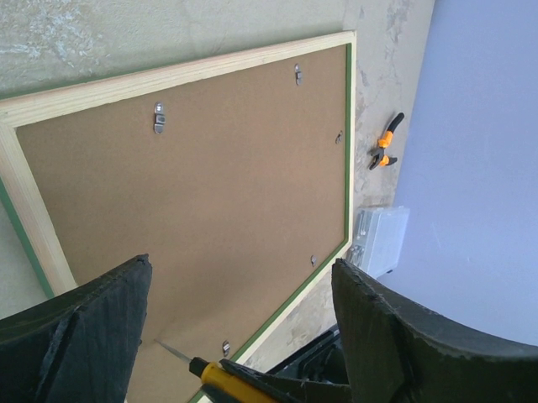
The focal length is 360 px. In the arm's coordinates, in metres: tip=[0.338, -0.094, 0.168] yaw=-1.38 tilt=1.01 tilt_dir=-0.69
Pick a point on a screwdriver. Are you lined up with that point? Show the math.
Screwdriver: at (214, 377)
Spot straight below the gripper: (76, 203)
Error right in the image ≈ 0.054 m
Error up in the image ≈ -0.135 m
Image right, in the arm's axes = (cos(yaw), sin(yaw)) = (cos(-1.38), sin(-1.38)) = (0.190, -0.982)
Image up, in the arm's axes = (-sin(yaw), cos(yaw)) = (0.982, 0.190)
Move = error right × image right + error up × image up = 0.054 × (0.190, -0.982) + (-0.135) × (0.982, 0.190) = (-0.122, -0.079) m
Goal = tip + move = (0.338, -0.094) + (-0.122, -0.079) = (0.216, -0.173) m
Distance to move = √((-0.122)² + (-0.079)²) = 0.145 m
Lined up (within 0.02 m)? 0.145 ≥ 0.02, so no
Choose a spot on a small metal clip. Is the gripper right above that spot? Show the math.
Small metal clip: at (160, 119)
Spot straight below the gripper: (76, 203)
Error right in the image ≈ 0.069 m
Error up in the image ≈ 0.052 m
Image right, in the arm's axes = (cos(yaw), sin(yaw)) = (cos(-1.38), sin(-1.38)) = (0.190, -0.982)
Image up, in the arm's axes = (-sin(yaw), cos(yaw)) = (0.982, 0.190)
Move = error right × image right + error up × image up = 0.069 × (0.190, -0.982) + 0.052 × (0.982, 0.190) = (0.064, -0.058) m
Goal = tip + move = (0.338, -0.094) + (0.064, -0.058) = (0.402, -0.152) m
Distance to move = √(0.064² + (-0.058)²) = 0.086 m
Lined up (within 0.02 m)? 0.086 ≥ 0.02, so no
